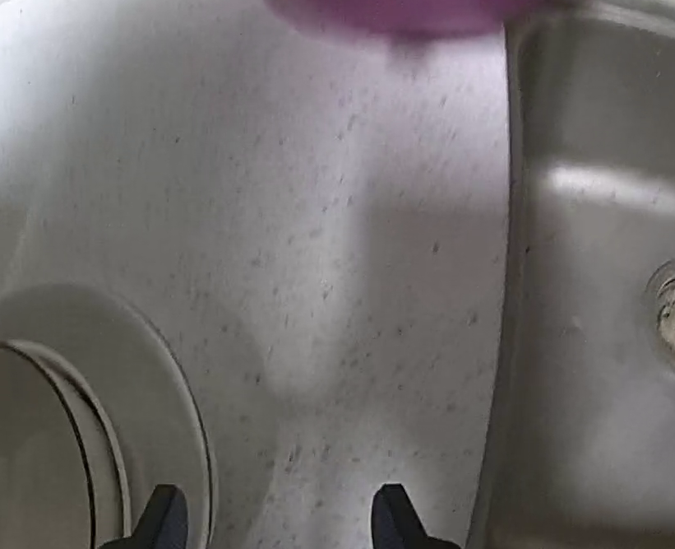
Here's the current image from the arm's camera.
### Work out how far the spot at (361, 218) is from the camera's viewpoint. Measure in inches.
8.2 inches.

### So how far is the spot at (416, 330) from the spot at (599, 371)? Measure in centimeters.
26.1 centimeters.

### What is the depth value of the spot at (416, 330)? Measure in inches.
7.4 inches.

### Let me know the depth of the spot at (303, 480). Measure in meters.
0.177 meters.

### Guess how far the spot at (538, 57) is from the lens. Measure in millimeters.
297 millimeters.

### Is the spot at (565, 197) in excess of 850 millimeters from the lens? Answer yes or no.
No.

